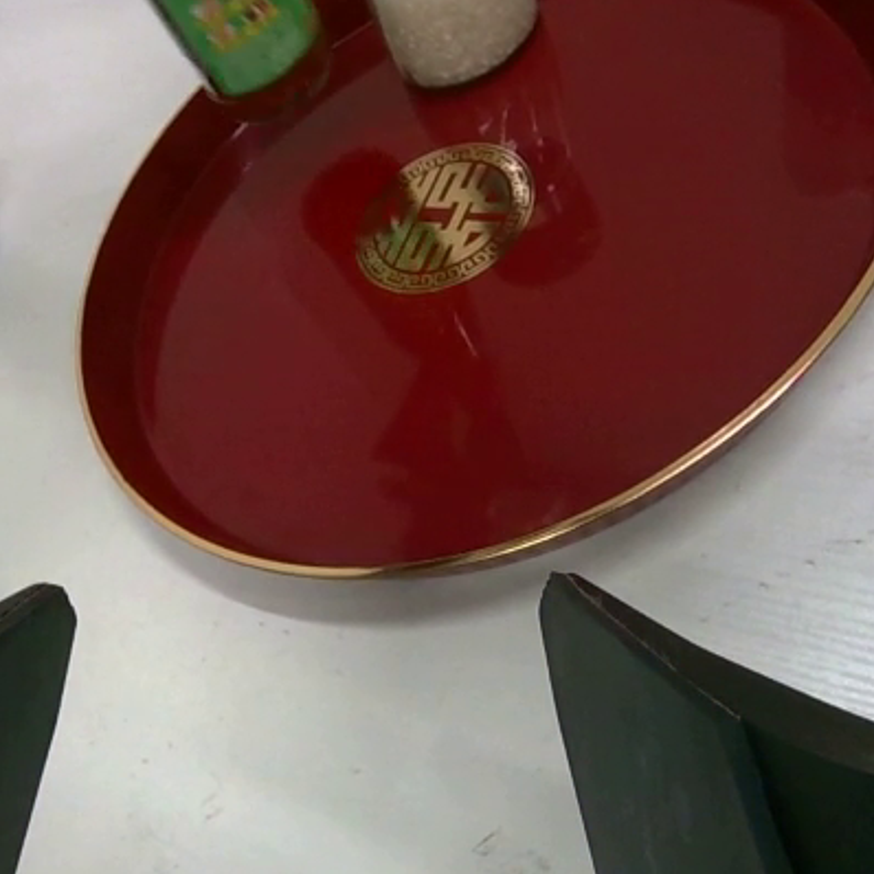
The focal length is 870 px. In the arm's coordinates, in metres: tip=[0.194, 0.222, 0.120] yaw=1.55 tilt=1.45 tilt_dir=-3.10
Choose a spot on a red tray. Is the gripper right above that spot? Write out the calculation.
Red tray: at (668, 203)
Going straight down, the gripper lands at: (499, 746)
Error right in the image ≈ 0.078 m
Error up in the image ≈ 0.160 m
Image right, in the arm's axes = (cos(yaw), sin(yaw)) = (cos(1.55), sin(1.55)) = (0.021, 1.000)
Image up, in the arm's axes = (-sin(yaw), cos(yaw)) = (-1.000, 0.021)
Move = error right × image right + error up × image up = 0.078 × (0.021, 1.000) + 0.160 × (-1.000, 0.021) = (-0.158, 0.081) m
Target = tip + move = (0.194, 0.222) + (-0.158, 0.081) = (0.036, 0.303) m
Distance to move = √((-0.158)² + 0.081²) = 0.178 m
Lined up (within 0.02 m)? 0.178 ≥ 0.02, so no
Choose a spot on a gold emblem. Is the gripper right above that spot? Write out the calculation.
Gold emblem: at (457, 205)
Going straight down, the gripper lands at: (499, 746)
Error right in the image ≈ 0.010 m (measured in the arm's xy plane; from this camera angle, the point appears left of the landing spot)
Error up in the image ≈ 0.193 m
Image right, in the arm's axes = (cos(yaw), sin(yaw)) = (cos(1.55), sin(1.55)) = (0.021, 1.000)
Image up, in the arm's axes = (-sin(yaw), cos(yaw)) = (-1.000, 0.021)
Move = error right × image right + error up × image up = 0.010 × (0.021, 1.000) + 0.193 × (-1.000, 0.021) = (-0.193, 0.014) m
Target = tip + move = (0.194, 0.222) + (-0.193, 0.014) = (0.001, 0.236) m
Distance to move = √((-0.193)² + 0.014²) = 0.194 m
Lined up (within 0.02 m)? 0.194 ≥ 0.02, so no
